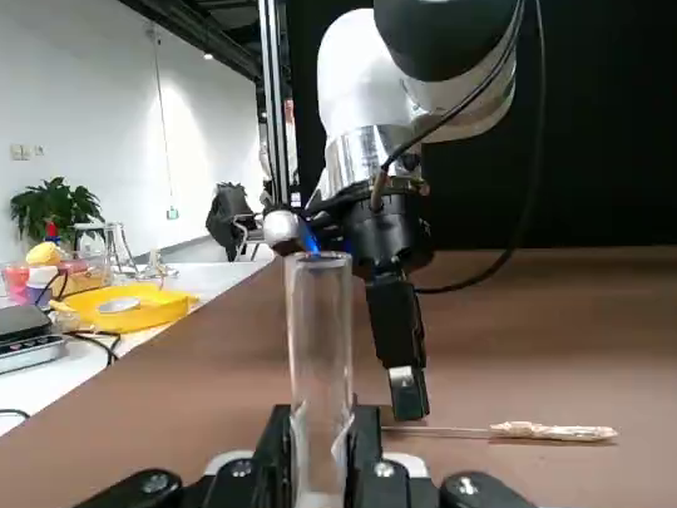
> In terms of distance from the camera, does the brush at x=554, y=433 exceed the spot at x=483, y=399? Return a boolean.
false
